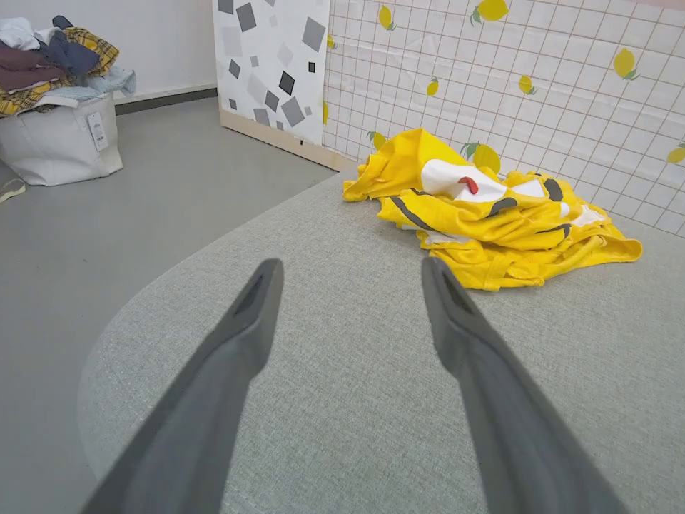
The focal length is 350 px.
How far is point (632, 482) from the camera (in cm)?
18.0
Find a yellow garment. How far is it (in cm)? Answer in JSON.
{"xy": [512, 230], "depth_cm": 30.2}
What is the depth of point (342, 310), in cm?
26.9
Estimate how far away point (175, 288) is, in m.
0.30
